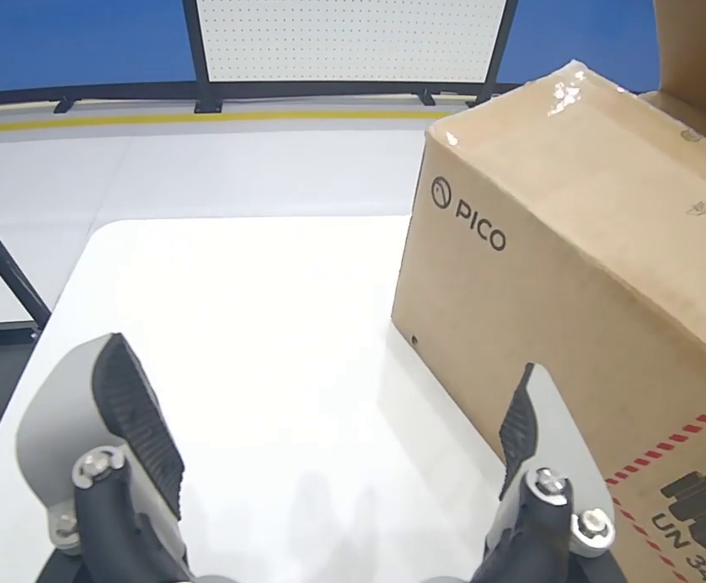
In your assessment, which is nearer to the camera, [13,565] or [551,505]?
[551,505]

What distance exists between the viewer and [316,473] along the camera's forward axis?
0.839 feet

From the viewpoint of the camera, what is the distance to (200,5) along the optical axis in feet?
6.111

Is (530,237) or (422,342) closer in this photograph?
(530,237)

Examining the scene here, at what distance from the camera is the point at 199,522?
226mm

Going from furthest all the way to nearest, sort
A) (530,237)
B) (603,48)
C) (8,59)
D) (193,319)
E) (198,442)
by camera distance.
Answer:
(603,48)
(8,59)
(193,319)
(198,442)
(530,237)

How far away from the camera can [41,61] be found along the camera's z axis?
1.861 metres

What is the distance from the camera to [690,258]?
16.7cm

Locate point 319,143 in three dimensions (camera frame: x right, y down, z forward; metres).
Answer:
(-0.157, -0.686, 1.968)

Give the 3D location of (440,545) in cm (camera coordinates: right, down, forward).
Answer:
(5.4, 15.5, 22.9)

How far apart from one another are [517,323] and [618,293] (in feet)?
0.197

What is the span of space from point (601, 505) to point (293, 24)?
2.323 m

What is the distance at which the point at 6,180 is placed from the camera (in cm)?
157.4

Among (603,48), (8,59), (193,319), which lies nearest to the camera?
(193,319)

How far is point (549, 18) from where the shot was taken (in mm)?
2146

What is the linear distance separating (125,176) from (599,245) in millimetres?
1860

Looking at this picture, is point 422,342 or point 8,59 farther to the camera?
point 8,59

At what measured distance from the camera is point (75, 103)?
2.040m

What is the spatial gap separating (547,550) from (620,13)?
288.1 centimetres

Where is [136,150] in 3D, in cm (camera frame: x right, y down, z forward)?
(-97.0, -63.5, 180.9)

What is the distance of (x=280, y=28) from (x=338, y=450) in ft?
7.228

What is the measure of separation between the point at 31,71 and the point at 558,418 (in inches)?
102.81

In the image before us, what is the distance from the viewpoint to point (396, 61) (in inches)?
85.91
